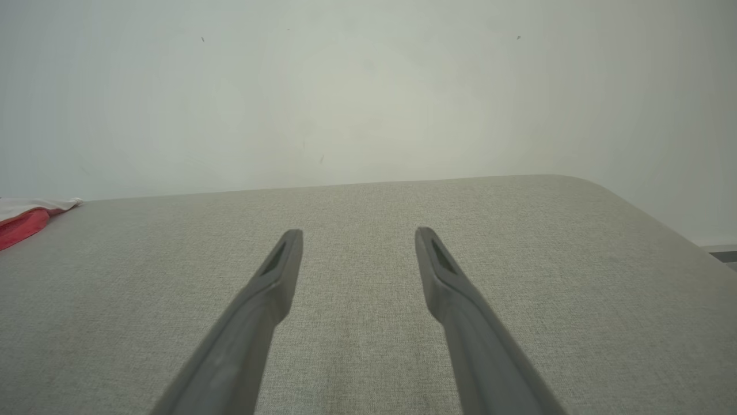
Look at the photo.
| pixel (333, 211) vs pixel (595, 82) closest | pixel (333, 211) |
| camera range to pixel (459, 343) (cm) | 7.1 |
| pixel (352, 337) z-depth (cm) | 20.9 |
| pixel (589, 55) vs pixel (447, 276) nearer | pixel (447, 276) |
